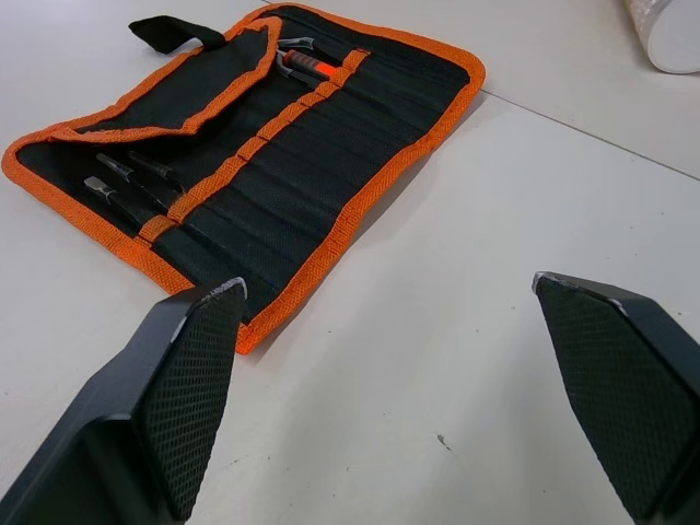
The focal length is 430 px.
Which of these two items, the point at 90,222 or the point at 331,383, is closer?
the point at 331,383

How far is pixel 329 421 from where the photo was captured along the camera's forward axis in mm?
143

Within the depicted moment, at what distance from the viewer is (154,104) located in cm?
23.7

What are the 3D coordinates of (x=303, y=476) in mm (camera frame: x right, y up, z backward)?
(-15, -69, -134)

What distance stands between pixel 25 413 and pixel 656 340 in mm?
187

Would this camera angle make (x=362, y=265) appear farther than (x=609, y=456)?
Yes

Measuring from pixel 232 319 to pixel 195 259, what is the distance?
91 mm

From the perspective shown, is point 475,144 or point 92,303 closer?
point 92,303

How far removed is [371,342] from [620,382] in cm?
9.5

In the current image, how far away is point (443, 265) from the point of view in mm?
176

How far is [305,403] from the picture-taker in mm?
147

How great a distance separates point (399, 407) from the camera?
0.474 ft

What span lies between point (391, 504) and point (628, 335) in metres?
0.092

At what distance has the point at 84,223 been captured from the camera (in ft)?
0.620

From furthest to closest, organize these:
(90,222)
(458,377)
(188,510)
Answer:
1. (90,222)
2. (458,377)
3. (188,510)

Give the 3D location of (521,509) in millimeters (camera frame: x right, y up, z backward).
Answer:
(50, -72, -121)

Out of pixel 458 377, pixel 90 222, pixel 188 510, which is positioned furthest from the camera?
pixel 90 222

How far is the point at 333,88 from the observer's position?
24.3 cm

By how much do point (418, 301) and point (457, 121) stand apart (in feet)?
0.363

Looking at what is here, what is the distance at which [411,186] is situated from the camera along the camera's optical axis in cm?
20.1

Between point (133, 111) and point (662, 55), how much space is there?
0.307 metres

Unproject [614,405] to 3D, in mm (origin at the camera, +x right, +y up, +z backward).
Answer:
(46, -26, -74)

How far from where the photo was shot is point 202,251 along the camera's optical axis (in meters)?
0.182
